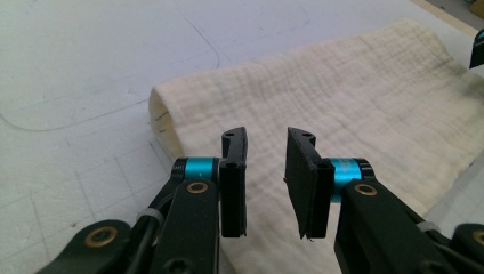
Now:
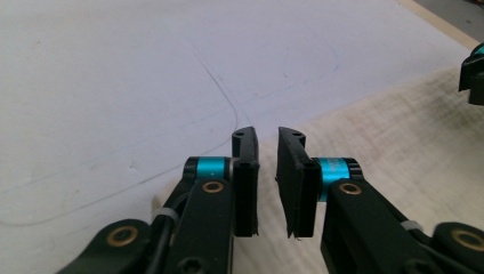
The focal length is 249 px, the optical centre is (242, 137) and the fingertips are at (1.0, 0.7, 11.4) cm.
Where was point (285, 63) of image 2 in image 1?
[261, 19]
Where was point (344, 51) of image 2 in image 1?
[314, 11]
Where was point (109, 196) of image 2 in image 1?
[111, 112]
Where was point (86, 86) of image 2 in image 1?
[83, 34]
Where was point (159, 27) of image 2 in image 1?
out of view
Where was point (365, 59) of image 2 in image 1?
[333, 17]
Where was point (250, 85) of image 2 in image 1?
[229, 34]
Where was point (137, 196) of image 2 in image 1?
[136, 112]
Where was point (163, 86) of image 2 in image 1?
[152, 34]
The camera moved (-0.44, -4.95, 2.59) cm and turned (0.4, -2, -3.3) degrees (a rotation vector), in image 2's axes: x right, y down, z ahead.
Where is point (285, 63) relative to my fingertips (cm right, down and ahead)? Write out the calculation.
Same point in image 1: (261, 19)
Lens distortion: small
With the camera's turn undone = (261, 19) rotated by (-0.4, 2, 3.3) degrees = (276, 22)
Parallax in y = 22 - 63 = -41 px
Pixels from centre = 22 - 137 = -115 px
Depth = (focal length × move down - pixels from centre × move ahead) / parallax = (249 × (-4.95) - (-115) × 2.59) / (-41) = (-1232.55 - (-297.85)) / (-41) = -934.7 / (-41) = 22.8 cm
Right of the camera = (x - centre x) × depth / focal length = (285 - 242) × 22.8 / 249 = 3.9 cm
Down from the camera = (y - centre y) × depth / focal length = (63 - 137) × 22.8 / 249 = -6.8 cm
From the fingertips = (right, down, depth) - fingertips = (3.9, -6.8, 22.8) - (1.0, 0.7, 11.4) = (2.9, -7.5, 11.4) cm
Between the fingers? no
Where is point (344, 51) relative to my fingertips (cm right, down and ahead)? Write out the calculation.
Same point in image 1: (314, 11)
Lens distortion: small
With the camera's turn undone = (314, 11) rotated by (-0.4, 2, 3.3) degrees = (330, 16)
Parallax in y = 16 - 51 = -35 px
Pixels from centre = 16 - 137 = -121 px
Depth = (focal length × move down - pixels from centre × move ahead) / parallax = (249 × (-4.95) - (-121) × 2.59) / (-35) = (-1232.55 - (-313.39)) / (-35) = -919.16 / (-35) = 26.3 cm
Right of the camera = (x - centre x) × depth / focal length = (344 - 242) × 26.3 / 249 = 10.8 cm
Down from the camera = (y - centre y) × depth / focal length = (51 - 137) × 26.3 / 249 = -9.1 cm
From the fingertips = (right, down, depth) - fingertips = (10.8, -9.1, 26.3) - (1.0, 0.7, 11.4) = (9.8, -9.8, 14.9) cm
Between the fingers? no
